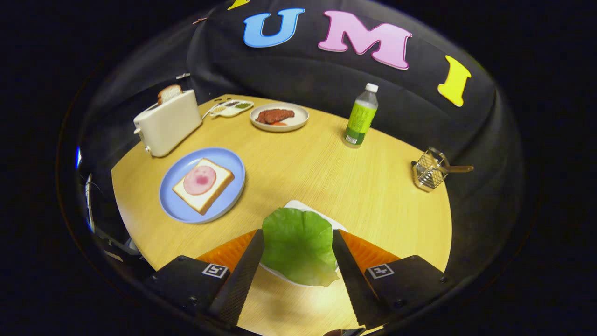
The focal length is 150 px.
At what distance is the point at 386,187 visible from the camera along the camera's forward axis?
1.050 ft

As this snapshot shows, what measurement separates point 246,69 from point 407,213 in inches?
37.57

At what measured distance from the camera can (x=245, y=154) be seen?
1.198 feet

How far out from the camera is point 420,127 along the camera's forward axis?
480mm

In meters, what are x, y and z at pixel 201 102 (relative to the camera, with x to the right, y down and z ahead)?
(-0.741, -0.600, 0.826)

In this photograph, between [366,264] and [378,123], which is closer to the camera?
[366,264]

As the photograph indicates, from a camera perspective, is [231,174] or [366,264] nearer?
[366,264]

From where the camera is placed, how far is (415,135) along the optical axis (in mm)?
521

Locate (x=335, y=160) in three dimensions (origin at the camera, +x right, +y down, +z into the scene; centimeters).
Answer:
(8.5, -4.1, 37.9)

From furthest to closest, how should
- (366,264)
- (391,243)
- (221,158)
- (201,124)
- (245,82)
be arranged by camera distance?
1. (245,82)
2. (201,124)
3. (221,158)
4. (391,243)
5. (366,264)

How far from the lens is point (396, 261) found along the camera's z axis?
0.067 meters

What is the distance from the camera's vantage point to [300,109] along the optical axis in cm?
52.9

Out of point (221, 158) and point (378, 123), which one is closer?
point (221, 158)

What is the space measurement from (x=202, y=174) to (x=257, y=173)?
120 mm

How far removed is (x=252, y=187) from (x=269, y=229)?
120mm

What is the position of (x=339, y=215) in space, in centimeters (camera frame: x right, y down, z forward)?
(6.8, 8.8, 26.7)

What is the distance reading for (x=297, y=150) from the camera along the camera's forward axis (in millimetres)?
395

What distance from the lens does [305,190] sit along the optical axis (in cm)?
30.4

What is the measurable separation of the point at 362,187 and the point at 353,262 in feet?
0.839

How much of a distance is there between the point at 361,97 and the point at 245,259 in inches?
16.28

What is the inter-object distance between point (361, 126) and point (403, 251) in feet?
1.154

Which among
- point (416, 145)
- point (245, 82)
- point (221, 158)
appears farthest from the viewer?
point (245, 82)

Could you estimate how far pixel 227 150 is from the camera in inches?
12.32
